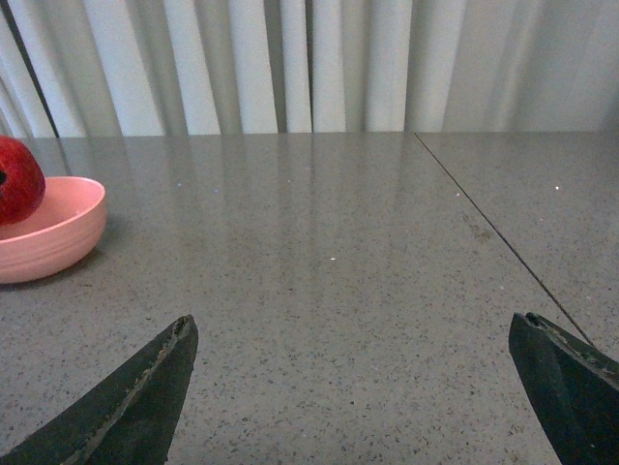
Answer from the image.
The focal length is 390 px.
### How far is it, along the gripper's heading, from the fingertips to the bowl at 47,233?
About 17.2 cm.

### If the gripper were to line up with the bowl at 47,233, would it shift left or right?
Left.

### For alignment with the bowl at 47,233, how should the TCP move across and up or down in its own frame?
Left 20.5 cm, down 7.1 cm.

